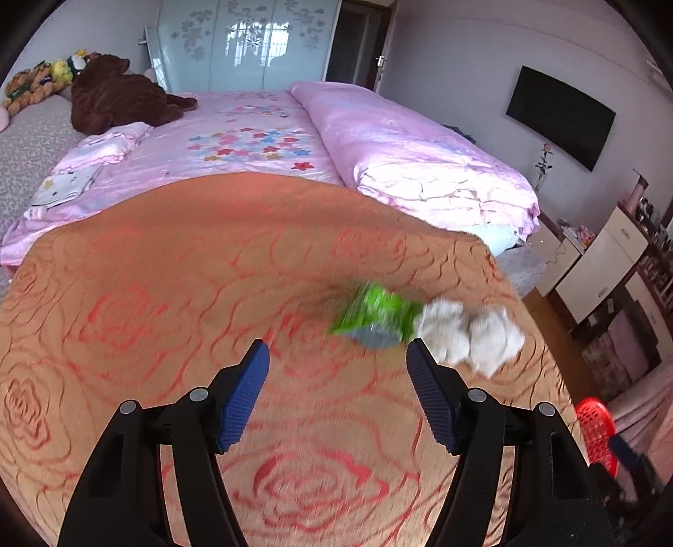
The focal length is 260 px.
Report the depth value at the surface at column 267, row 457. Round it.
11 centimeters.
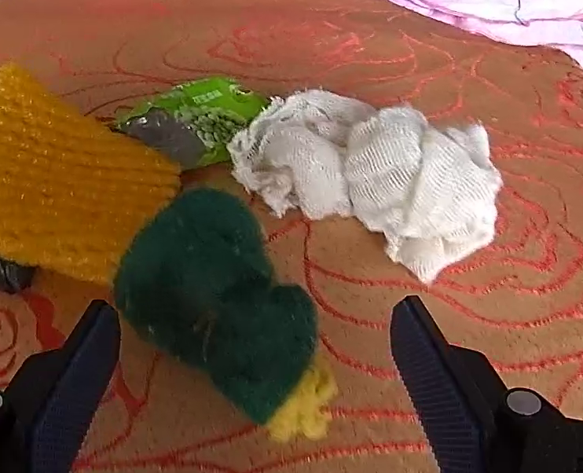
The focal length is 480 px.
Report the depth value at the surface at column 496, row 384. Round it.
9 centimeters.
